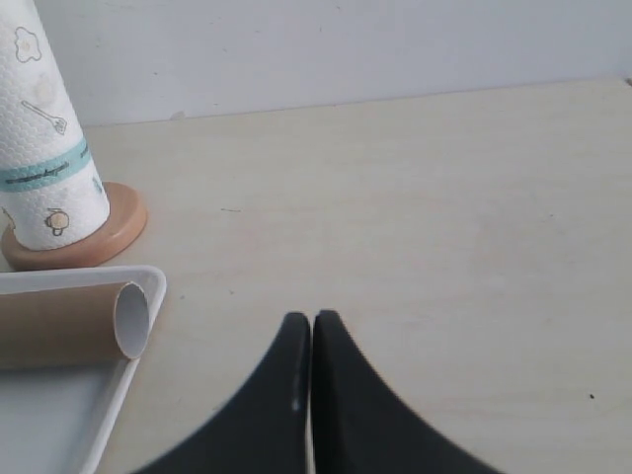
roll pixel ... <44, 148>
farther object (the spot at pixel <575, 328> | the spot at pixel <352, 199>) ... the spot at pixel <352, 199>
